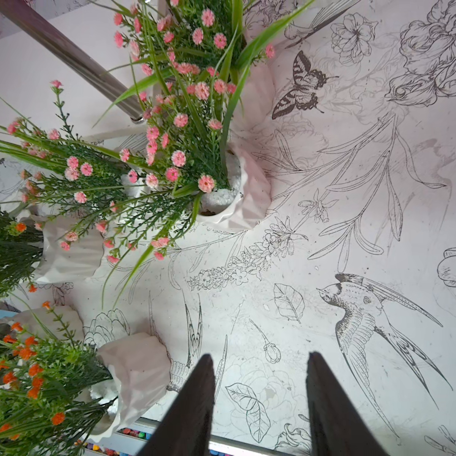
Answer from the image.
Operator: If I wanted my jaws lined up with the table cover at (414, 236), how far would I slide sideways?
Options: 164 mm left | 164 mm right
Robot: 164 mm right
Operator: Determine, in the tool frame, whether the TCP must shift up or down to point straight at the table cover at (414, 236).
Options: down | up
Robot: down
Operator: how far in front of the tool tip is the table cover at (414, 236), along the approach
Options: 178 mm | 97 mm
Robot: 178 mm
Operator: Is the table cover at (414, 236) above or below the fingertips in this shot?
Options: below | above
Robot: above
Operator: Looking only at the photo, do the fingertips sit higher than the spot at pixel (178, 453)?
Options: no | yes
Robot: yes
